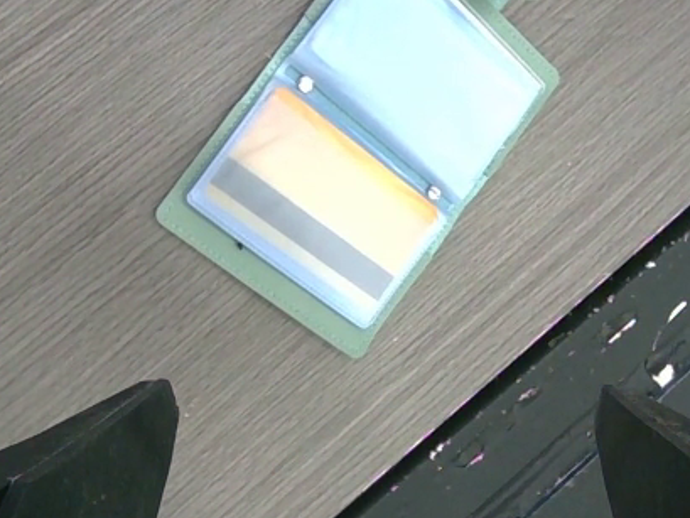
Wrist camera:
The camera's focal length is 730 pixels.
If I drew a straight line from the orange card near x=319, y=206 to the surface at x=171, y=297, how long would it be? 2.8 inches
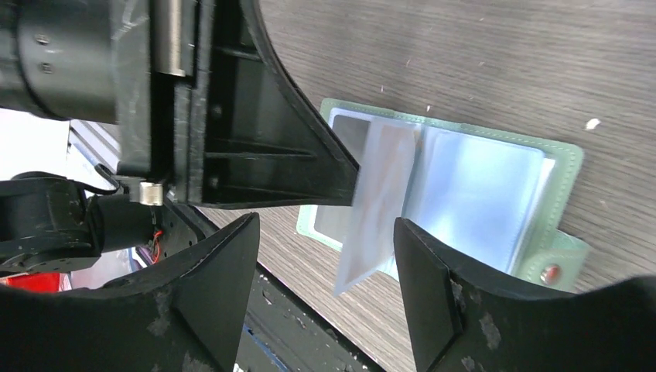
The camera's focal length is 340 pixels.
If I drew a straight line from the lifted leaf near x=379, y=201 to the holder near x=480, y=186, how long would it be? 2.2 inches
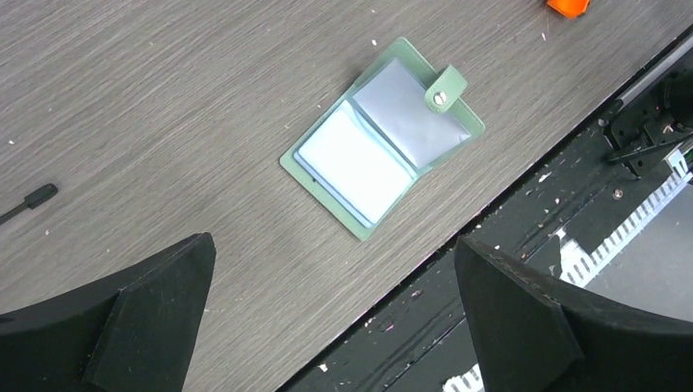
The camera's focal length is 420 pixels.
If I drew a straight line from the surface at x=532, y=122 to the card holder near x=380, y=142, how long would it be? 6.7 inches
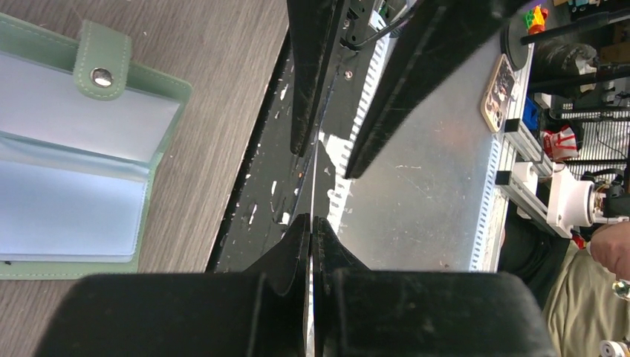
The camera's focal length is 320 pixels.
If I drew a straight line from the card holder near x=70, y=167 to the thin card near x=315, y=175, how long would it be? 8.2 inches
